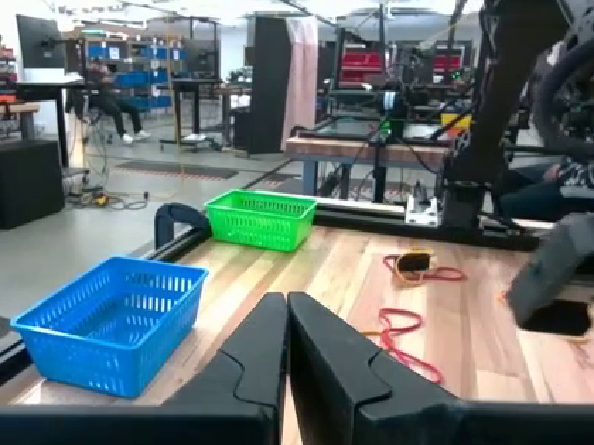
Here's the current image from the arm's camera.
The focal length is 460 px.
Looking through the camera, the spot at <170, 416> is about 3.3 cm away.
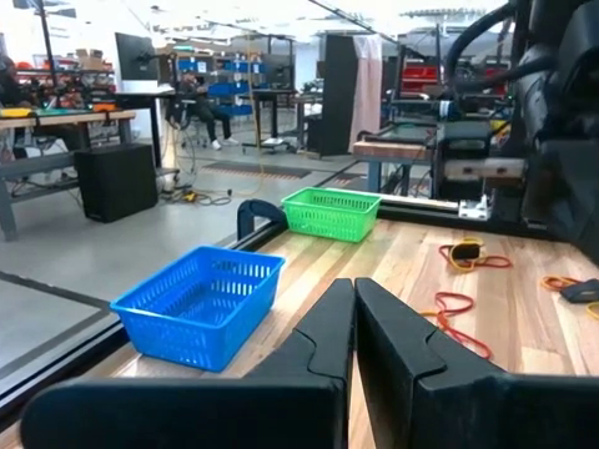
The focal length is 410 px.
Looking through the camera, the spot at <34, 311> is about 209.1 cm away.
